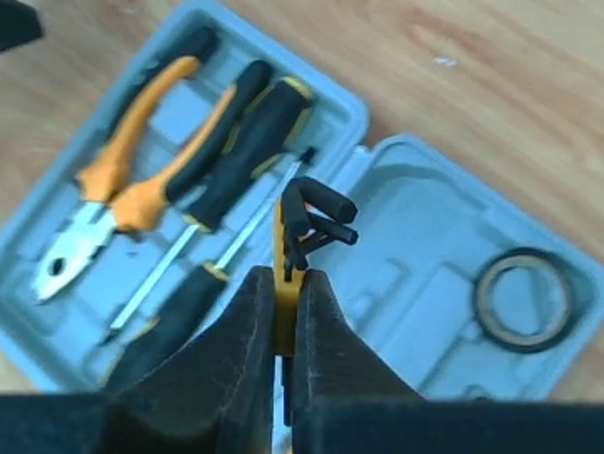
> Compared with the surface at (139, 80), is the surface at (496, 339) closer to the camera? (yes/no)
Yes
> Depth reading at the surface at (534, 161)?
30 centimetres
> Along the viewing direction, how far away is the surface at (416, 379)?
28 centimetres
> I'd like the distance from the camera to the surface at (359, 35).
33 centimetres
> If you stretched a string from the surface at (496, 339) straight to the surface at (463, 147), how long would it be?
9 centimetres
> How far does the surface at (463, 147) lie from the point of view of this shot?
31 centimetres
